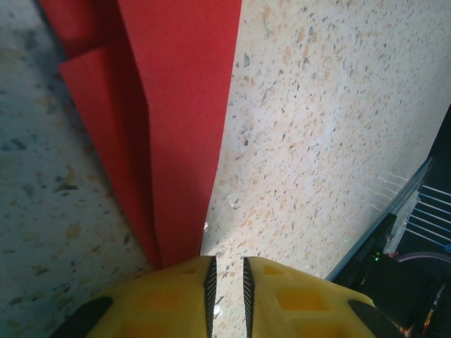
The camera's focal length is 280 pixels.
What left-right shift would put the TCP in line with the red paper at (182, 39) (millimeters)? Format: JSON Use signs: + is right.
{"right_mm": -10}
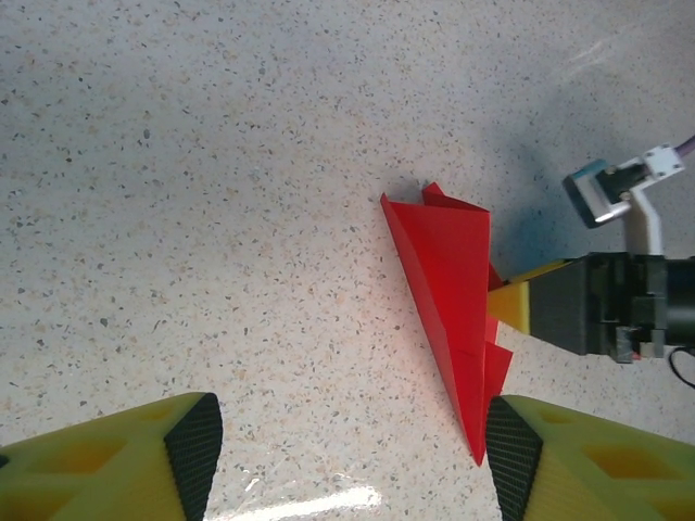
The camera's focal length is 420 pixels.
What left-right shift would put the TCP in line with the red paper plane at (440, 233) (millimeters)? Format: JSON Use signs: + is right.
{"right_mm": 55}
